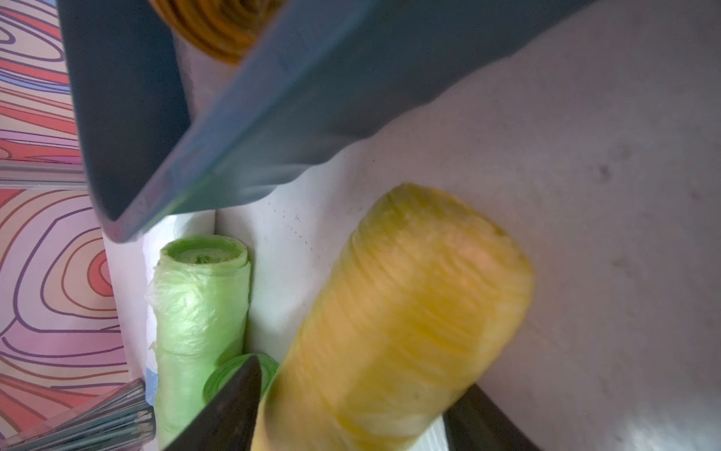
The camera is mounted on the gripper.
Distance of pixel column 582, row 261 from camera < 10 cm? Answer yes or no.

Yes

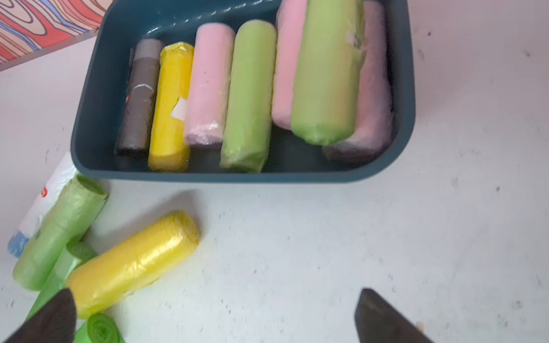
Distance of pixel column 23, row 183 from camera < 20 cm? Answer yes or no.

No

